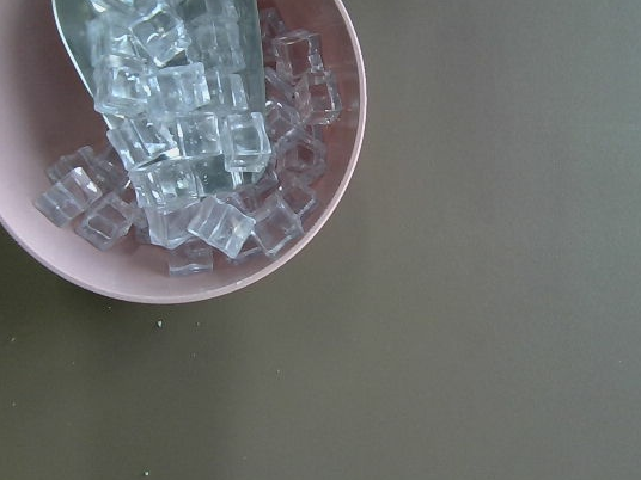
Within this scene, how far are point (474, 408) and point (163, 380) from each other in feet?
0.674

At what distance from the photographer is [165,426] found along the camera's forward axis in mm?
367

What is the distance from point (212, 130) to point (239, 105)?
0.020m

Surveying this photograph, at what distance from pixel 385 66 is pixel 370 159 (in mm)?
62

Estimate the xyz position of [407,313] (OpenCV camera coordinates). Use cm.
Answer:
(5.7, 4.8, 36.3)

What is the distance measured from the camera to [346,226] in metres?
0.364

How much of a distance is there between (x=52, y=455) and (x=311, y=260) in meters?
0.215

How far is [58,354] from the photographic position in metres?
0.368

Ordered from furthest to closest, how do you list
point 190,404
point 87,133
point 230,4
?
point 190,404, point 87,133, point 230,4

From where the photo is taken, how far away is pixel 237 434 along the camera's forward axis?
366 millimetres

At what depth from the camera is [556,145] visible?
1.184 ft

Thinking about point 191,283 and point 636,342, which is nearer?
point 191,283

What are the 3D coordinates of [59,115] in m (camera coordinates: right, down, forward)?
(-0.155, -0.074, 0.329)

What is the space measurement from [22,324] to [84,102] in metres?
0.153

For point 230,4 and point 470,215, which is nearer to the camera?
point 230,4

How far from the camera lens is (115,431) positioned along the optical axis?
368 millimetres

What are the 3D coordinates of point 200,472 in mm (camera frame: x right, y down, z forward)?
(-79, 154, 367)

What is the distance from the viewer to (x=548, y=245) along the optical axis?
1.185ft

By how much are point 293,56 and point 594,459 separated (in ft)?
1.046

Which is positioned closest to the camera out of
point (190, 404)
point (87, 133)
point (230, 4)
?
point (230, 4)

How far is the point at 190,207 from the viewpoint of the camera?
0.286 m

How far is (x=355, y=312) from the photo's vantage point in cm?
36.4
